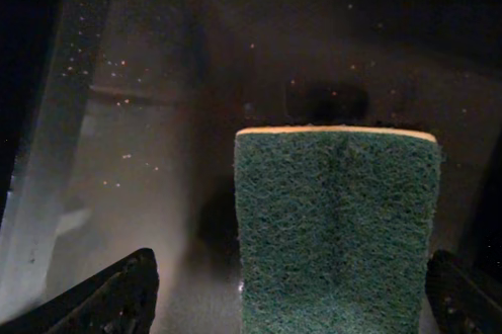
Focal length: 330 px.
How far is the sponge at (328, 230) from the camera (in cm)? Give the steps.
Real size ≈ 4.8 cm
Edge pixels: (238, 230), (431, 230)
Size in the image = 431 - 238 = 193 px
Distance from the camera = focal length * real size / size in the image = 330 * 4.8 / 193 = 8.2 cm
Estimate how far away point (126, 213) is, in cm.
12.2
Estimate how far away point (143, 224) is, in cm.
12.2
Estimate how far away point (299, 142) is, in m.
0.08
